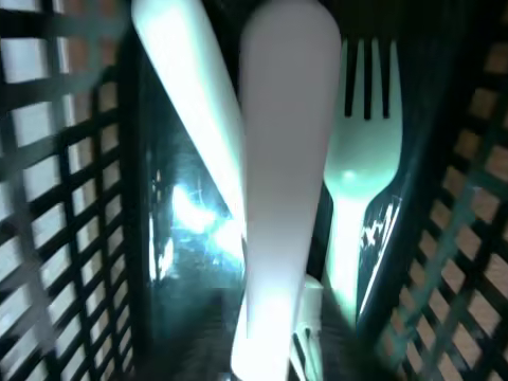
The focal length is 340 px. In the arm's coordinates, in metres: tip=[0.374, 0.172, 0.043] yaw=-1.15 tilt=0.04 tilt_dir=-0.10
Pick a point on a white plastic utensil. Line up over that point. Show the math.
White plastic utensil: pixel (364, 146)
Where the gripper would land: (267, 303)
Error right in the picture ≈ 0.033 m
Error up in the picture ≈ 0.037 m
Picture right, in the arm's axes = (cos(yaw), sin(yaw)) = (cos(-1.15), sin(-1.15)) = (0.408, -0.913)
Picture up, in the arm's axes = (-sin(yaw), cos(yaw)) = (0.913, 0.408)
Move = error right × picture right + error up × picture up = 0.033 × (0.408, -0.913) + 0.037 × (0.913, 0.408) = (0.047, -0.015) m
Goal = tip + move = (0.374, 0.172) + (0.047, -0.015) = (0.421, 0.157) m
Distance to move = √(0.047² + (-0.015)²) = 0.049 m
Lined up to begin with (within 0.02 m)? 0.049 ≥ 0.02, so no
